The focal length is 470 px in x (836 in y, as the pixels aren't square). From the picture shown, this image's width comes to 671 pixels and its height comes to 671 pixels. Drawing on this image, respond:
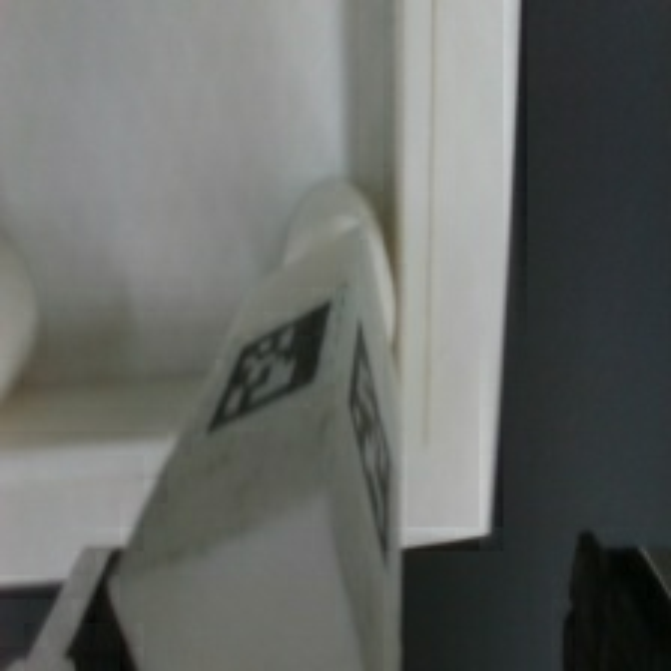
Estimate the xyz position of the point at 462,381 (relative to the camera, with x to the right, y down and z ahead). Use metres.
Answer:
(0.036, 0.008, 0.137)

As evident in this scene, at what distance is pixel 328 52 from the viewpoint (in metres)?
0.142

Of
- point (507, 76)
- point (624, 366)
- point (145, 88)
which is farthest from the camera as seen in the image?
point (624, 366)

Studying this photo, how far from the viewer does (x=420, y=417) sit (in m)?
0.140

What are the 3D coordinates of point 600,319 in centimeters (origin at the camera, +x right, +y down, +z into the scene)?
(9.0, -0.2, 16.4)

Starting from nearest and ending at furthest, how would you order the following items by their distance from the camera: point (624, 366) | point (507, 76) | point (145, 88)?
1. point (507, 76)
2. point (145, 88)
3. point (624, 366)

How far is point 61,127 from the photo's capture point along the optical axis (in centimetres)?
14.4

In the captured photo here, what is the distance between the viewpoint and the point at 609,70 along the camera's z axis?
0.146 metres

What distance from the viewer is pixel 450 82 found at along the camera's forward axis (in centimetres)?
11.9

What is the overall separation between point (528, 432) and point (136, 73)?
148 millimetres

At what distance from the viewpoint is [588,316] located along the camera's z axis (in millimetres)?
164

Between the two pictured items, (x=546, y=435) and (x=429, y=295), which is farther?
(x=546, y=435)

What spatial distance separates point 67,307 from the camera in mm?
157

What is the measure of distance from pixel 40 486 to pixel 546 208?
16.5cm

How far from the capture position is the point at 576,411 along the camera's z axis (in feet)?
0.564

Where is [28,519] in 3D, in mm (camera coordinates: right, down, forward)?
(-95, 33, 145)

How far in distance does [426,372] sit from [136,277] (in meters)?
0.095

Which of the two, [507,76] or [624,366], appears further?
[624,366]

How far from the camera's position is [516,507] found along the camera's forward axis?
18.0cm

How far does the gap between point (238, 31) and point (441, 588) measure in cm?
13.7

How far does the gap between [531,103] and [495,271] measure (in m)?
0.039

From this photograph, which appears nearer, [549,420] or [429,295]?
[429,295]

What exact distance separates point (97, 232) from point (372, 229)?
8.8 cm
